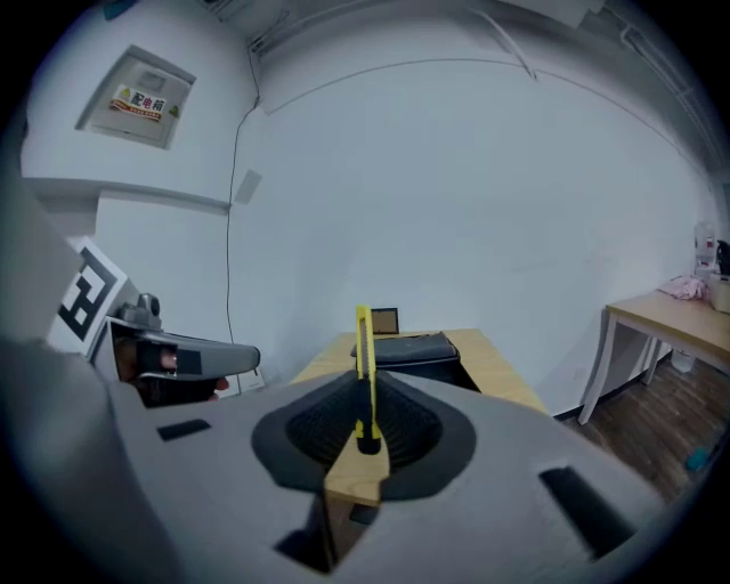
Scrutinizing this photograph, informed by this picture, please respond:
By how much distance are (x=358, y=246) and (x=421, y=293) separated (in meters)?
0.324

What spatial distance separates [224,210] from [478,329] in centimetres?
141.6

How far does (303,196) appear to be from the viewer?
755 mm

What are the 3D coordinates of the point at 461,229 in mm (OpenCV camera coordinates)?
(366, -223, 598)

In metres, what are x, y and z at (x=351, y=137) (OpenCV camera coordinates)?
(-0.068, -0.703, 0.653)

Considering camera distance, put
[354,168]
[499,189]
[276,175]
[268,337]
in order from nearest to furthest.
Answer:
[499,189], [354,168], [276,175], [268,337]

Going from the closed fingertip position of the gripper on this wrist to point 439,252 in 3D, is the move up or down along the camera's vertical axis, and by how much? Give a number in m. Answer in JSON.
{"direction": "up", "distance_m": 0.189}

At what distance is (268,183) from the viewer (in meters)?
0.803

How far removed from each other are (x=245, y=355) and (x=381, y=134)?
0.911 m

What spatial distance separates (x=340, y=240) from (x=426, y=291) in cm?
42.2

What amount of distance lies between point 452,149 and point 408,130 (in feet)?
0.683

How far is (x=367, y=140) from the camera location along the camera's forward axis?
0.638 metres

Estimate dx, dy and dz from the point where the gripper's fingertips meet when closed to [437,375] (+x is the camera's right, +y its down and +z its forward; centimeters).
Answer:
(17.5, 15.7, 25.8)

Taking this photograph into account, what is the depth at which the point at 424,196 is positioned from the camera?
617 millimetres

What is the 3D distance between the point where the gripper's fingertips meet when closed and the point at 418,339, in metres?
0.388

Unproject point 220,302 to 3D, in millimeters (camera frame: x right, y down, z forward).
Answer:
(-774, 82, 752)

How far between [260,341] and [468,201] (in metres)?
1.301

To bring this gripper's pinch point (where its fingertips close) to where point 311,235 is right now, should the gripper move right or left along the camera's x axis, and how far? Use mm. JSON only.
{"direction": "left", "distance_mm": 249}

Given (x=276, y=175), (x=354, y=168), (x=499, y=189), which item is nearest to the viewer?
(x=499, y=189)

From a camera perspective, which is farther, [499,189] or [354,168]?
[354,168]

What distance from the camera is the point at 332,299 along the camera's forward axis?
2.547 ft

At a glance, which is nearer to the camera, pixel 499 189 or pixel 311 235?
pixel 499 189

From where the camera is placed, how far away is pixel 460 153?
54.9cm

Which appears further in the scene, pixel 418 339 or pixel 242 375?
pixel 242 375

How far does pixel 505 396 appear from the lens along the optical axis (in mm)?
268

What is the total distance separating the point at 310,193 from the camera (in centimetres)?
74.4

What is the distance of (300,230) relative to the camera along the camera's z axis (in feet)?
2.563
